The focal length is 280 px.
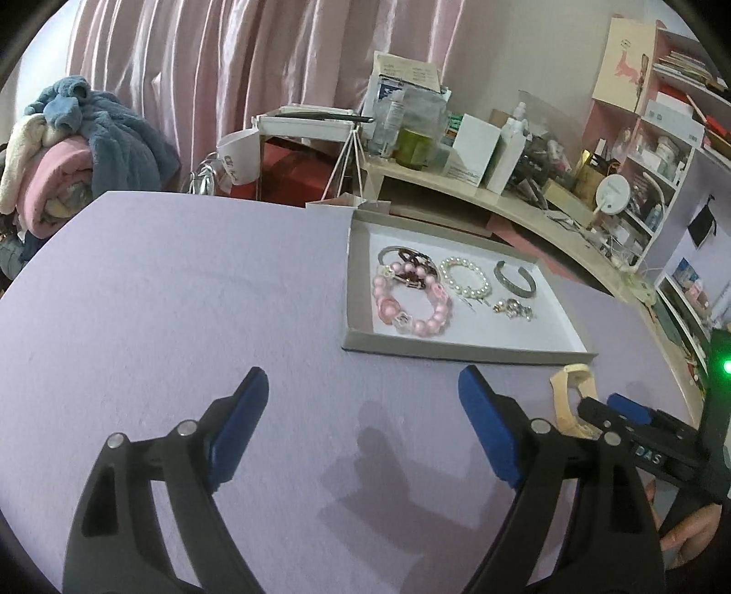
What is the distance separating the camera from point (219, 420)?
0.234 ft

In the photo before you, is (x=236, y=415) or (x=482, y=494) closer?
(x=236, y=415)

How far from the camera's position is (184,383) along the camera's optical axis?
162mm

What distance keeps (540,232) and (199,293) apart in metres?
0.746

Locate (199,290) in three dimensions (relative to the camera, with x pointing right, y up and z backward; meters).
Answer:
(-0.150, 0.008, -0.224)

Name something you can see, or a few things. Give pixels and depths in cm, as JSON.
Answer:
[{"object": "tray", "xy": [457, 354], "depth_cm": 22.1}]

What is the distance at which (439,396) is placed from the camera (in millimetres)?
202

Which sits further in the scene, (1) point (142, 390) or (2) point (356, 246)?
(2) point (356, 246)

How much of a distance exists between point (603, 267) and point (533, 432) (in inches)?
33.22

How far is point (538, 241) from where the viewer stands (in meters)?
0.669

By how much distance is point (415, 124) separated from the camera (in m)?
0.602

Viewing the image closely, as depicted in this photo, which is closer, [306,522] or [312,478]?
[306,522]

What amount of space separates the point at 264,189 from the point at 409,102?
0.415 meters

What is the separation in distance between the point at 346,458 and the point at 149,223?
1.154ft

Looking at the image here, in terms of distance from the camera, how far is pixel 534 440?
0.210 ft

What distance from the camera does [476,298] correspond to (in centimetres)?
30.1

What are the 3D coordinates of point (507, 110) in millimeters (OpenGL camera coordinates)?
(548, 718, -791)

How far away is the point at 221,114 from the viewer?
69.8cm
